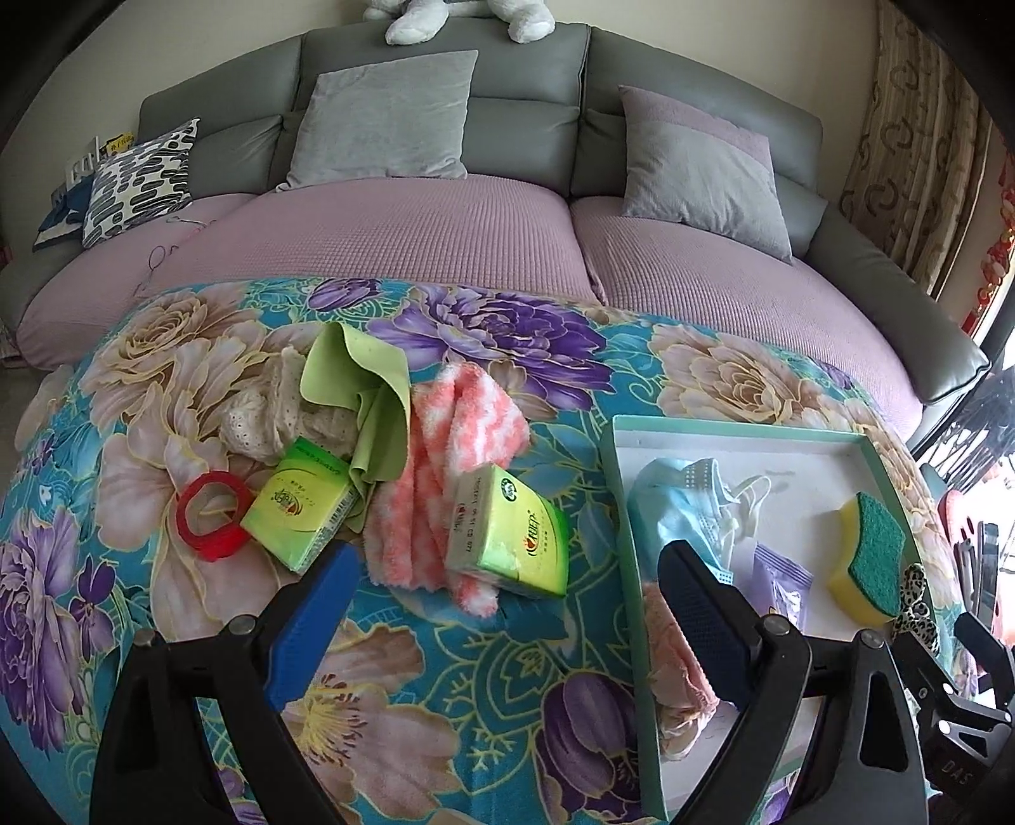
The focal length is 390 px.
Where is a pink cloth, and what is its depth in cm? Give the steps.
Position in the image: (467, 425)
Endpoints: (426, 589), (469, 363)
Size in the image = √((469 − 426)² + (589 − 363)²) = 230 px
True size ≈ 12.0 cm
Distance = focal length × true size / size in the image = 390 × 12.0 / 230 = 20.3 cm
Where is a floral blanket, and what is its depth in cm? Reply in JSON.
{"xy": [428, 709], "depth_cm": 14.8}
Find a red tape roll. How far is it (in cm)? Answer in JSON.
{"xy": [216, 545], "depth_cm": 17.1}
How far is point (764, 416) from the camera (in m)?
0.297
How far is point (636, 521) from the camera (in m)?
0.192
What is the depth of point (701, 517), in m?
0.187
